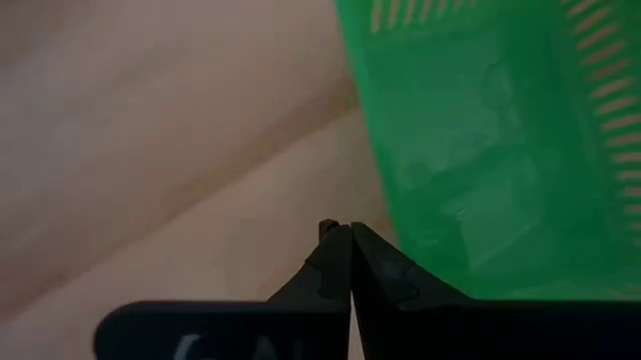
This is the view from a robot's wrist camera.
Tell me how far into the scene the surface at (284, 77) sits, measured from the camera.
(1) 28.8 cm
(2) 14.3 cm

2

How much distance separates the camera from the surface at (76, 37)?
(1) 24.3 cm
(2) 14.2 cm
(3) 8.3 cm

2

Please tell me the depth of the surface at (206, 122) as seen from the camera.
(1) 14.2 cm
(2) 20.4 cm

1

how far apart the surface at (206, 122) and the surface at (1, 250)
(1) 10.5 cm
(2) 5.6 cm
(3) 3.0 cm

1

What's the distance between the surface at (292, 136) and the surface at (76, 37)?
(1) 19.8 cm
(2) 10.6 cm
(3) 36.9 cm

2

